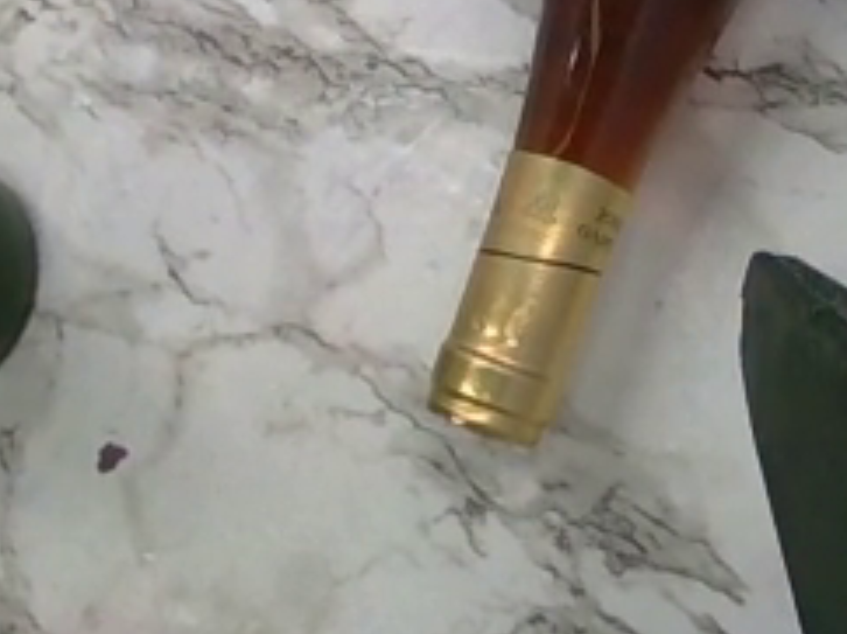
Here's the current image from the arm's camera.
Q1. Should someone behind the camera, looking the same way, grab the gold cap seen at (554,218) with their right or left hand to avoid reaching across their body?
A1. Right

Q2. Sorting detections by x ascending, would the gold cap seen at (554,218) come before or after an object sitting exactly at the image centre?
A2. After

